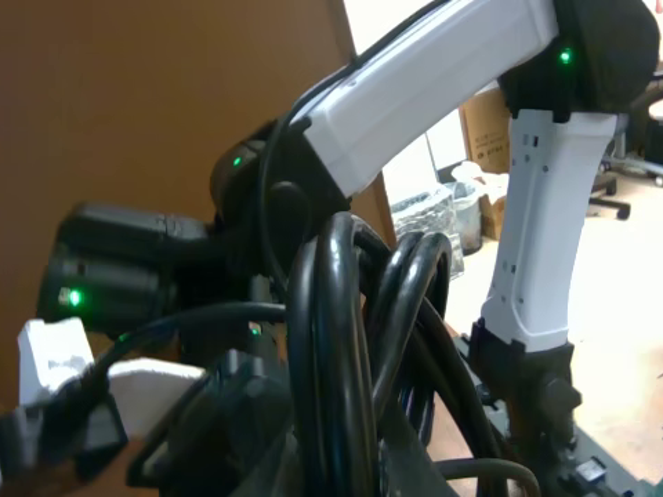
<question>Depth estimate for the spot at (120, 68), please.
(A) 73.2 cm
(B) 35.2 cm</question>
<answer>A</answer>
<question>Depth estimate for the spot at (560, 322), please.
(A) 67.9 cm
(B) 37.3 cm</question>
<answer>B</answer>
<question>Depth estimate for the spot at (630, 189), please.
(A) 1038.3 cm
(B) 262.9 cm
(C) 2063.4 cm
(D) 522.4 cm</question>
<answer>B</answer>
